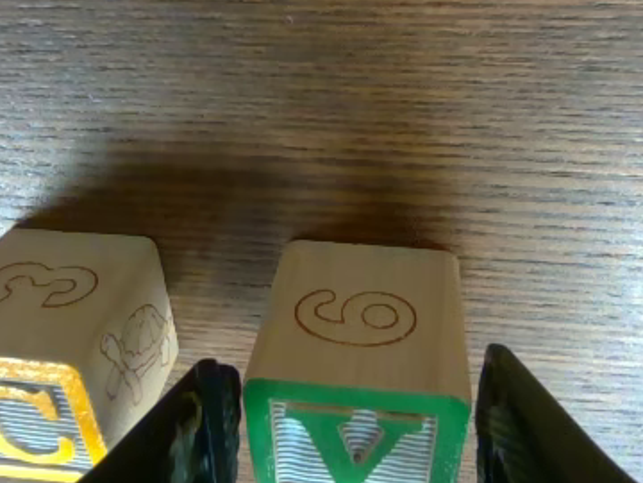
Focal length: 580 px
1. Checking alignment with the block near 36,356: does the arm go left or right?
left
